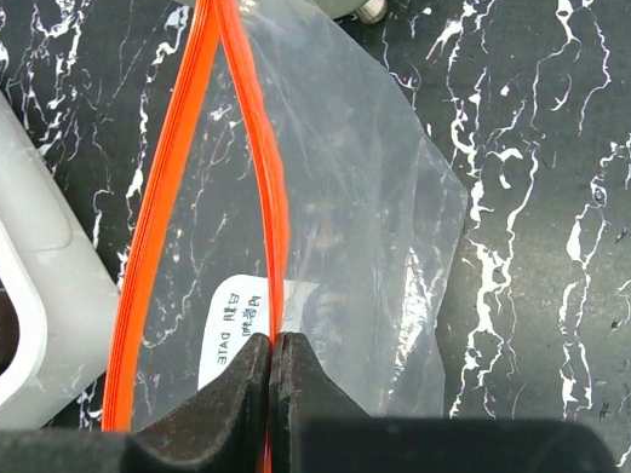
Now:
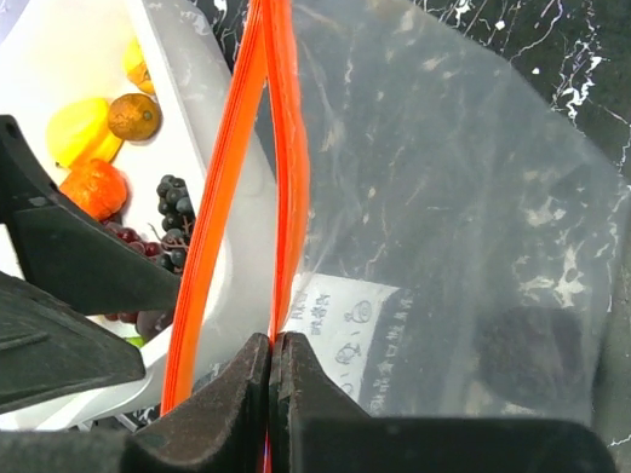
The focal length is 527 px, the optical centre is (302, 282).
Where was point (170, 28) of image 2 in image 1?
out of view
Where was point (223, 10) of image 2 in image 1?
[5, 60]
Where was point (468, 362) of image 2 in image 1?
hidden
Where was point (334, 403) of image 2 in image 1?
on the gripper
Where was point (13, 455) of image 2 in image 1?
on the gripper
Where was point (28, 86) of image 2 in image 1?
out of view
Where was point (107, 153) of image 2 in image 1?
out of view
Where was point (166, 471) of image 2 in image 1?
on the gripper
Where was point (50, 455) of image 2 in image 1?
on the gripper
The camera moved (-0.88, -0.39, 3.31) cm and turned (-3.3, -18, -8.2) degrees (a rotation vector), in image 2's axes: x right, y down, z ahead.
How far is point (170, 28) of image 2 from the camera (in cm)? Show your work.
Same point in image 1: out of view, so can't triangulate
Depth ~ 44.5 cm
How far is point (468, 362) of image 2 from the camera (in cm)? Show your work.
Same point in image 1: hidden, so can't triangulate
Depth ~ 36.6 cm
